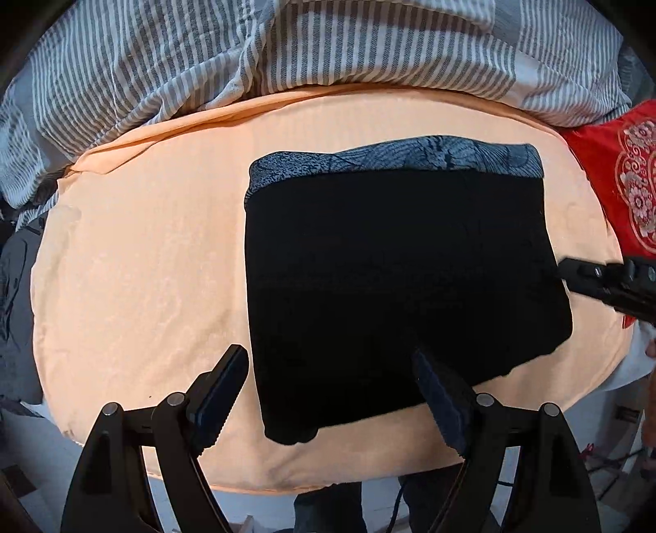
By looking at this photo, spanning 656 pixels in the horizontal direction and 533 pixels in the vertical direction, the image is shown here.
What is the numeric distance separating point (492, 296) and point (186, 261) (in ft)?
0.794

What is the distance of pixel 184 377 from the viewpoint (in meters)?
0.177

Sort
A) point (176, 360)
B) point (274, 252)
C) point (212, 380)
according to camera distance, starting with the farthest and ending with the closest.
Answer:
point (176, 360) > point (274, 252) > point (212, 380)

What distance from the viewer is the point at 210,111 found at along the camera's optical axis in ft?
0.715

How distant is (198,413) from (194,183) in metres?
0.234

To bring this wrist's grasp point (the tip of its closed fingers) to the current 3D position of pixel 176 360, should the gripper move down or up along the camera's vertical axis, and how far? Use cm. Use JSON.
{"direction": "down", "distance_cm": 3.6}

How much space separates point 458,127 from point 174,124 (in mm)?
338

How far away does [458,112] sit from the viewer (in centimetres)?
23.6

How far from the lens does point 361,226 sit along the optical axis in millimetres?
133

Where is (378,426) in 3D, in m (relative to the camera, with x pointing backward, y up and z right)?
(-0.158, -0.106, 0.036)

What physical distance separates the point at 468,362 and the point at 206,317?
19.6cm

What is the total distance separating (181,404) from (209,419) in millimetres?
11

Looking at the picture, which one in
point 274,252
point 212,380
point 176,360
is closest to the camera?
point 212,380

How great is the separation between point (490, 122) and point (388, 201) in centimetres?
26.1

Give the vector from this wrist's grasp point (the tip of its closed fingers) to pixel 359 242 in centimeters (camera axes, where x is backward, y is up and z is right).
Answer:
(-0.2, 5.4, 1.6)

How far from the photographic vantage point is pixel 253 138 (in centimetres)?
23.8

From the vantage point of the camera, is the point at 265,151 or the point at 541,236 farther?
the point at 265,151

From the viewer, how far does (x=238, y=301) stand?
19.6 cm

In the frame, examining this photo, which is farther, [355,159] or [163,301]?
[163,301]

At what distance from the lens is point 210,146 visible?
0.236 meters

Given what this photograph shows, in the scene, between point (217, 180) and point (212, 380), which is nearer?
point (212, 380)

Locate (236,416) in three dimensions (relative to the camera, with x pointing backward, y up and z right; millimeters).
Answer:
(-167, -107, -72)

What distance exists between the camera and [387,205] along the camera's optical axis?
0.445 ft

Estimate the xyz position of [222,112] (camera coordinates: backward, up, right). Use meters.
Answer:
(-0.224, 0.188, -0.121)

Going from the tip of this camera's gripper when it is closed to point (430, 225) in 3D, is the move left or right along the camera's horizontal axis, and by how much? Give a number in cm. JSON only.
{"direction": "right", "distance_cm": 5.9}

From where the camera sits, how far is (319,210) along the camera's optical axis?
0.133 m

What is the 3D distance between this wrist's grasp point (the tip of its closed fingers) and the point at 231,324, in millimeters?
99
